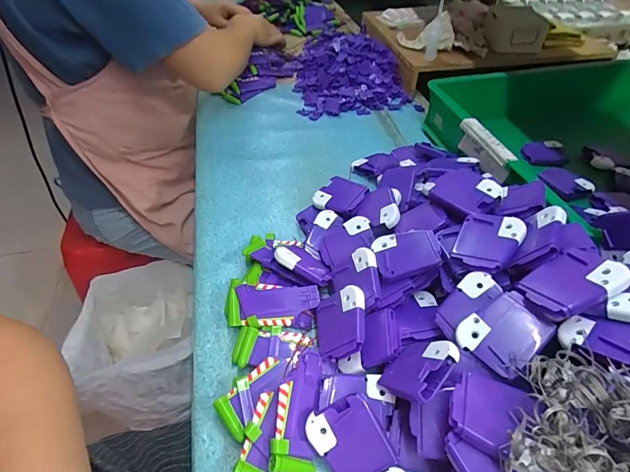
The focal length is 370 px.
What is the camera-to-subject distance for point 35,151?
862mm

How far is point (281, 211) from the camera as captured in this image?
19.28 inches

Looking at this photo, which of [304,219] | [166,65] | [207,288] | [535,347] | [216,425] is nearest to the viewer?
[535,347]

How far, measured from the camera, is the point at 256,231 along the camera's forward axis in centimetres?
46.7

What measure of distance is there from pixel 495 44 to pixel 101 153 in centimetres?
73.9

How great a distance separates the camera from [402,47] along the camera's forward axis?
70.2 centimetres

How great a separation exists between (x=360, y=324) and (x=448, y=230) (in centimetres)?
13.0

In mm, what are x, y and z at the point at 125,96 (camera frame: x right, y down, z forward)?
(-313, -231, 609)

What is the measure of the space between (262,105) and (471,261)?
0.511 metres

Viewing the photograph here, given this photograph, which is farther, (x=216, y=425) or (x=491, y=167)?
(x=491, y=167)

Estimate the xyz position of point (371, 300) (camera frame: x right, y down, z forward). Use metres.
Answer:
(0.052, 0.060, 0.341)

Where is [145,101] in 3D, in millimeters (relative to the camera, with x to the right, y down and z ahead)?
(-295, -236, 643)

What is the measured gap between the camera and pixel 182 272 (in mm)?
880

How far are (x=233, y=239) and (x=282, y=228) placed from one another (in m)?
0.064

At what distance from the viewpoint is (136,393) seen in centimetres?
68.4

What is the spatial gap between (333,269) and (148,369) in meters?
0.482

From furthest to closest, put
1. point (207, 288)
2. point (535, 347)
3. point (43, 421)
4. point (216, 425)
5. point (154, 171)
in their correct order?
point (154, 171) > point (207, 288) > point (216, 425) > point (535, 347) > point (43, 421)

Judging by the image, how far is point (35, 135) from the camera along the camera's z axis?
80.3 cm

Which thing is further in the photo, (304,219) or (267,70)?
(267,70)

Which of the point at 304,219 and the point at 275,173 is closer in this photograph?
the point at 304,219

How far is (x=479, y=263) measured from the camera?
1.038 ft

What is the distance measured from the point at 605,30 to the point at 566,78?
0.431 m

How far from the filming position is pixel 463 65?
67.0cm
